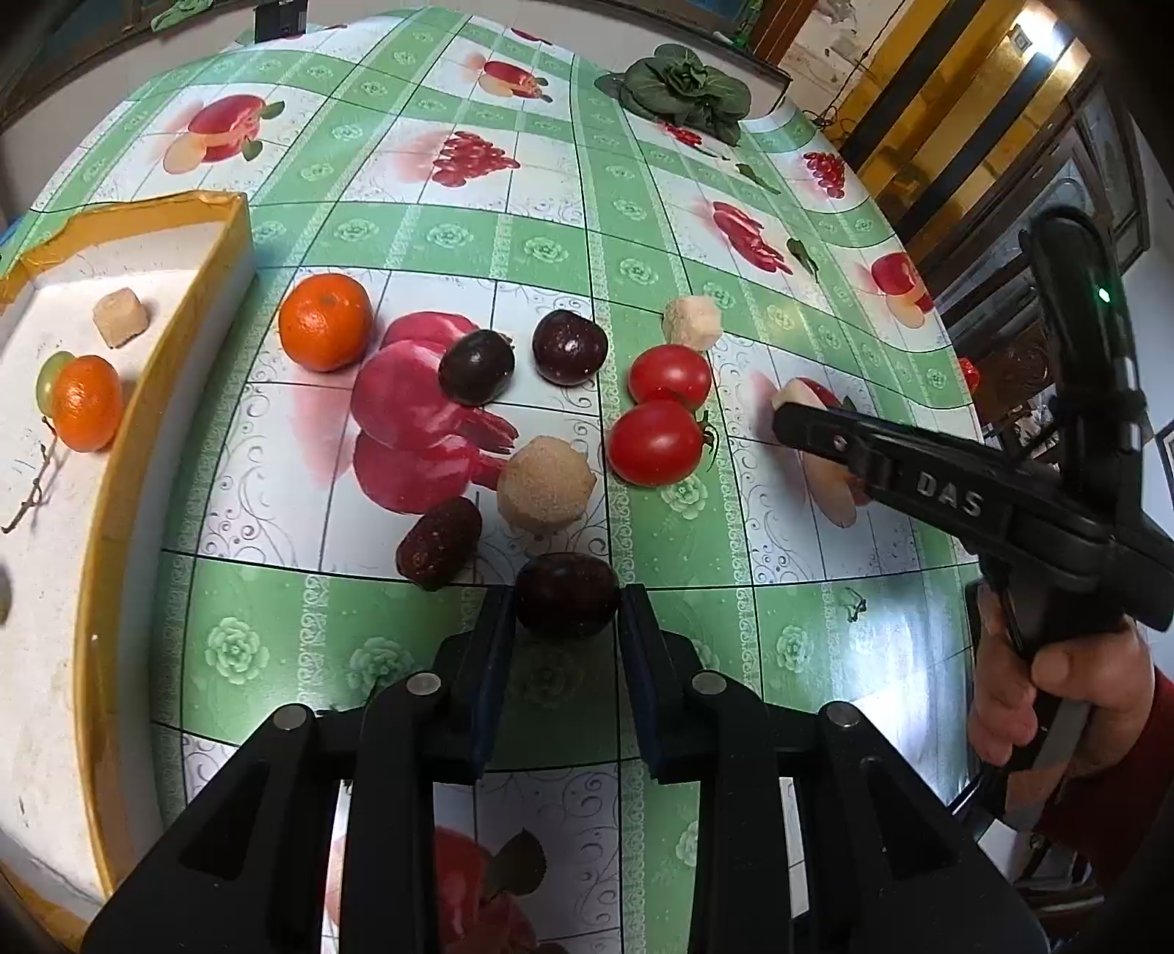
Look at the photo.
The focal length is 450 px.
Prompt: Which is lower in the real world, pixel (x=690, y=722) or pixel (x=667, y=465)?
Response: It's pixel (x=667, y=465).

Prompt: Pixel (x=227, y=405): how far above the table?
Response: Its height is 0.000 m.

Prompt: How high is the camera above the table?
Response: The camera is at 0.140 m.

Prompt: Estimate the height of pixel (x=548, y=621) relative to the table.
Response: It's 0.025 m up.

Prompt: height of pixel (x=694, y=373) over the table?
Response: Its height is 0.025 m.

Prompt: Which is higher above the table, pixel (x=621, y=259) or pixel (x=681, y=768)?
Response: Pixel (x=681, y=768) is higher.

